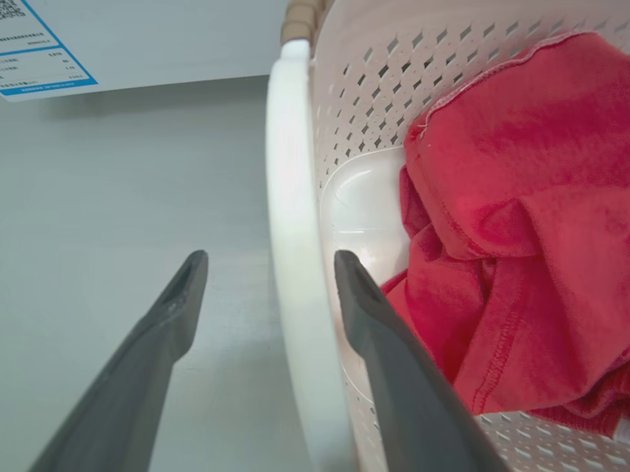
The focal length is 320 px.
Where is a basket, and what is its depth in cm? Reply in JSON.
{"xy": [398, 50], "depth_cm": 14.7}
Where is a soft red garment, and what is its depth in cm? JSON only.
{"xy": [539, 295], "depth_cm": 14.3}
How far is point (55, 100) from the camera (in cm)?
25.8
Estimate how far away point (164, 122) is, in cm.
25.2
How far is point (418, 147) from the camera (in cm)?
18.8
